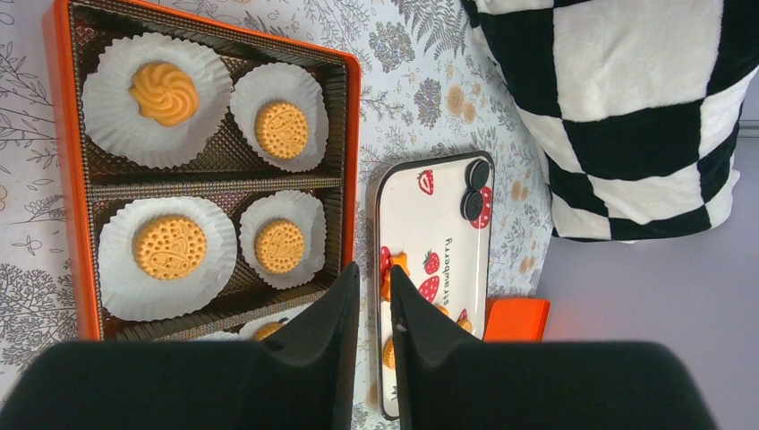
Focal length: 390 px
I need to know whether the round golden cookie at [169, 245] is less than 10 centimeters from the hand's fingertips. No
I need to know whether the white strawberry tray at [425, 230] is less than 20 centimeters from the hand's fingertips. No
